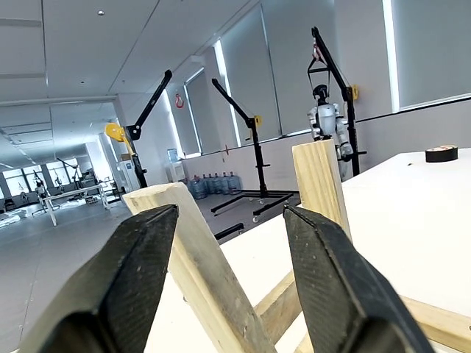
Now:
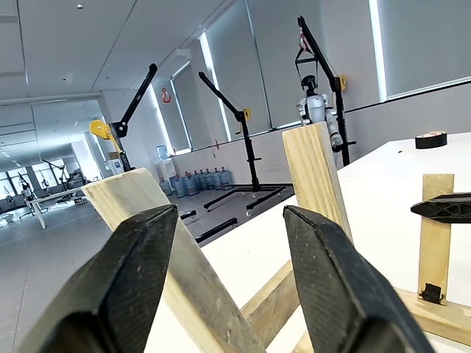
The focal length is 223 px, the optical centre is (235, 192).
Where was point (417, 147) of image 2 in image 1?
[427, 160]
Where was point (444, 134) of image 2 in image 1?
[455, 149]
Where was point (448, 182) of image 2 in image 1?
moved
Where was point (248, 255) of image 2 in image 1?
[254, 260]
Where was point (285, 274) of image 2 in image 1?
[291, 280]
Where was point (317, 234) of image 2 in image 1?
on the gripper
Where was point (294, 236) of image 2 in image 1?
on the gripper
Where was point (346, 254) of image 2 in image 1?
on the gripper
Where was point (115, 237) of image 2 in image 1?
on the gripper
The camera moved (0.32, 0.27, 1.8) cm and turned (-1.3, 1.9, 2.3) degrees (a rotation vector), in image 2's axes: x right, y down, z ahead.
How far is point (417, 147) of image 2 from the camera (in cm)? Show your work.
Match in image 1: (427, 160)
Lens distortion: small
With the camera's turn undone = (427, 160) rotated by (1.3, -1.9, -2.3) degrees = (414, 148)
Shift in x = 414 − 417 = -3 px, too small to triangulate
Depth ≈ 93.0 cm
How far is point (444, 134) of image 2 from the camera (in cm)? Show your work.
Match in image 1: (455, 149)
Lens distortion: small
With the camera's turn undone = (455, 149) rotated by (1.3, -1.9, -2.3) degrees = (440, 137)
Shift in x = 440 − 444 = -4 px, too small to triangulate
Depth ≈ 87.2 cm
